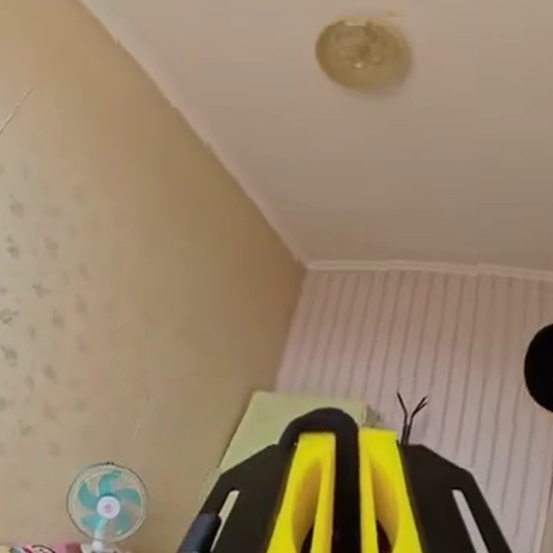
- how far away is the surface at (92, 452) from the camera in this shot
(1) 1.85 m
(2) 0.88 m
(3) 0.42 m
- (1)
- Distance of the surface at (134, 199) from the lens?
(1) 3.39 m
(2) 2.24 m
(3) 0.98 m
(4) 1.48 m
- (2)
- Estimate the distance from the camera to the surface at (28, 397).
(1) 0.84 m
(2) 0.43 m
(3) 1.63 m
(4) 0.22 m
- (3)
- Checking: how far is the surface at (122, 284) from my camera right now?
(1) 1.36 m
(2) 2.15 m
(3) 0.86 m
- (2)
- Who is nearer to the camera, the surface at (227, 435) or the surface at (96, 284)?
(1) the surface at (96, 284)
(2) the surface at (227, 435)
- (1)
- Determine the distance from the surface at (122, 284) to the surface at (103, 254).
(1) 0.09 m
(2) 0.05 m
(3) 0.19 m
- (3)
